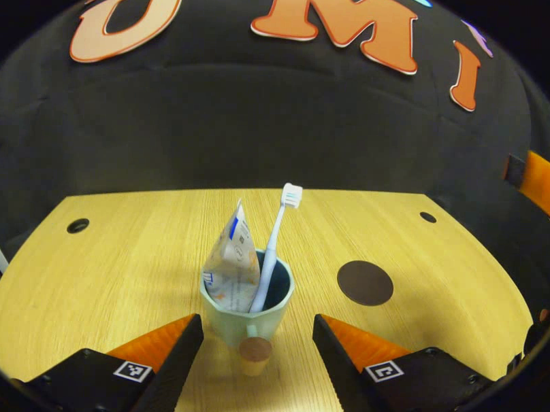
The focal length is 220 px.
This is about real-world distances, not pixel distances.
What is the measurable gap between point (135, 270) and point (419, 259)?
0.52 meters

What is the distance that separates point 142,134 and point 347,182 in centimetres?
52.4

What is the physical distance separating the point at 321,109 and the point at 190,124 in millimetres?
277

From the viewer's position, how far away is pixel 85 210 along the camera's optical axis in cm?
38.4

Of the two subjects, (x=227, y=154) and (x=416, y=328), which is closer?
(x=416, y=328)

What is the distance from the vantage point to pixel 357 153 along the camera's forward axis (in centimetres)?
50.5

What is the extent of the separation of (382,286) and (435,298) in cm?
11.8

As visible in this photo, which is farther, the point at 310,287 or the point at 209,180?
the point at 209,180

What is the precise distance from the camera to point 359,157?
0.52 meters

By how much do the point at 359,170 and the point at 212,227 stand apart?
40.7 cm

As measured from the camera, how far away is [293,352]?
0.637 feet

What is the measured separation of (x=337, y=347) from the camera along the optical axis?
0.296 ft

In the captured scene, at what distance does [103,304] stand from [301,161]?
1.673 ft

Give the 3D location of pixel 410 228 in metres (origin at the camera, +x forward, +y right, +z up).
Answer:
(0.461, 0.337, -0.054)

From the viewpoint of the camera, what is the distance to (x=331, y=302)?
26.7 cm

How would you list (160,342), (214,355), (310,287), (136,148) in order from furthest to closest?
(136,148), (310,287), (214,355), (160,342)

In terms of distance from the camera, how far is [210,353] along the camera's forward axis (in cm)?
17.7

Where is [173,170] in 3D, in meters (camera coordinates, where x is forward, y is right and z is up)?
(0.457, -0.230, 0.097)

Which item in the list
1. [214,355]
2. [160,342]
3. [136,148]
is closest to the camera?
[160,342]

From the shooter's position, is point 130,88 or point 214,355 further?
point 130,88

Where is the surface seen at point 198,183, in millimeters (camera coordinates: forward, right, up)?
(494, -181, 62)

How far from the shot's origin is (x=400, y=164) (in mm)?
553

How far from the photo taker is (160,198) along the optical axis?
18.11 inches
